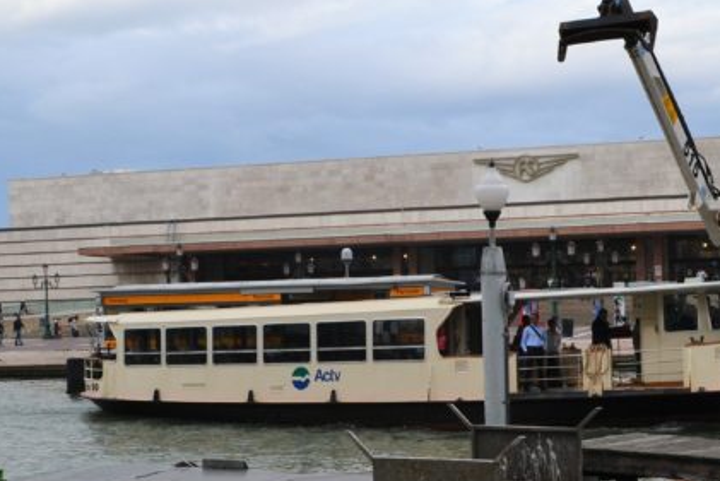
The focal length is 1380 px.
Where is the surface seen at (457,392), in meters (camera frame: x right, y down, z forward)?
(2.11, 3.31, 29.72)

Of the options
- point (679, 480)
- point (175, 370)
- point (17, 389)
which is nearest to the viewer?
point (679, 480)

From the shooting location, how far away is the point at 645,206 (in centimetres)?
7177

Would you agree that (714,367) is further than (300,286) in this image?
No

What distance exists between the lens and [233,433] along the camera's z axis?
101 feet

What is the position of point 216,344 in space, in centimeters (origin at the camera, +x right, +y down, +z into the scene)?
(-346, 252, 3300)

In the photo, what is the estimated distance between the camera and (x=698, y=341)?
2740cm

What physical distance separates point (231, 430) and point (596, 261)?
150ft

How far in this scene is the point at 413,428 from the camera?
30347mm

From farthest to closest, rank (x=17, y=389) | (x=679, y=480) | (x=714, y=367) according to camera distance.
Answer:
(x=17, y=389)
(x=714, y=367)
(x=679, y=480)

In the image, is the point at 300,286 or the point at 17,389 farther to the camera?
the point at 17,389

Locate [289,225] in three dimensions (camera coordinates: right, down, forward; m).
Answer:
(-3.97, -0.83, 78.01)

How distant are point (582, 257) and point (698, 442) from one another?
59.9m

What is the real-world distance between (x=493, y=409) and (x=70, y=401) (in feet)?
88.8

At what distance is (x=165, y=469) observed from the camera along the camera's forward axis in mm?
14549

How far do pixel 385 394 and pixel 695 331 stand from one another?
694cm

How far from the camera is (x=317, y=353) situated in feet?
103

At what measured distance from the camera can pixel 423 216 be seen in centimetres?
7559

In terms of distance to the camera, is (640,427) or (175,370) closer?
(640,427)

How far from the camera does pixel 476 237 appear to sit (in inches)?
2846

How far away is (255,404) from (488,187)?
1782 centimetres

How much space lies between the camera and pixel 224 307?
3462 cm

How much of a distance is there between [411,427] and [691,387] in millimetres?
6678
